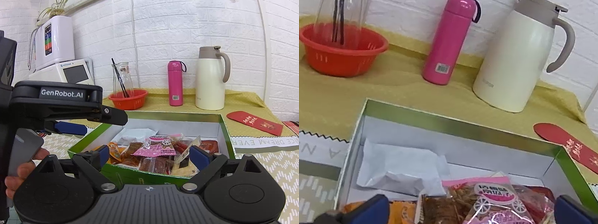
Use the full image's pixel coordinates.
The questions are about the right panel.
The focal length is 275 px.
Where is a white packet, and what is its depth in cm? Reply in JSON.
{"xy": [402, 166], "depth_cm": 28.8}
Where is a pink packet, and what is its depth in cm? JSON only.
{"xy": [498, 210], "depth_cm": 25.0}
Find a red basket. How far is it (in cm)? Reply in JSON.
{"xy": [343, 52], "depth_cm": 40.1}
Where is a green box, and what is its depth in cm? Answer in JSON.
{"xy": [461, 122], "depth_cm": 33.5}
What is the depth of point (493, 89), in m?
0.591
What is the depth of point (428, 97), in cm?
51.9
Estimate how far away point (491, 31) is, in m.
0.623
